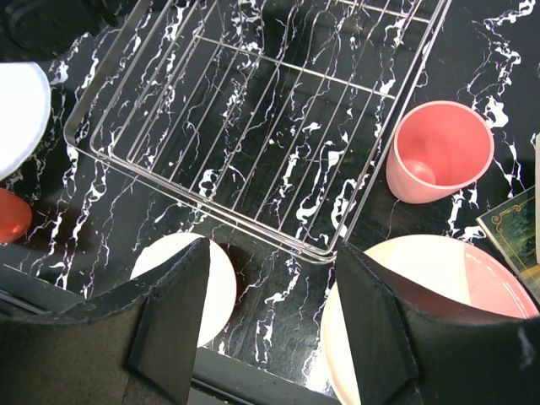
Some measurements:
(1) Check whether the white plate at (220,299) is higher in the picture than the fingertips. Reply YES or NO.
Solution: NO
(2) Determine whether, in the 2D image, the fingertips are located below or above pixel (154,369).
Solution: above
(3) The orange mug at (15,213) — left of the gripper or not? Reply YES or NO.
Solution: YES
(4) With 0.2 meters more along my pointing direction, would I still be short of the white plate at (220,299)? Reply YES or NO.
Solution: NO
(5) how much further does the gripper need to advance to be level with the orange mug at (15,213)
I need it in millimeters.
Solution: 188 millimeters
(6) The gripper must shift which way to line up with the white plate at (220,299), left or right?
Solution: left
